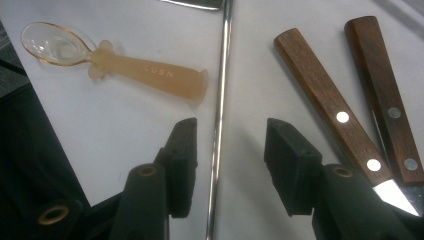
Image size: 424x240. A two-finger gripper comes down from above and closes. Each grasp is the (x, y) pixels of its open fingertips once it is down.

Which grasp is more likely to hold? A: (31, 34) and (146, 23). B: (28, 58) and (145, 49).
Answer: B

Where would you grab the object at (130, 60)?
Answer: [[90, 105], [120, 22]]

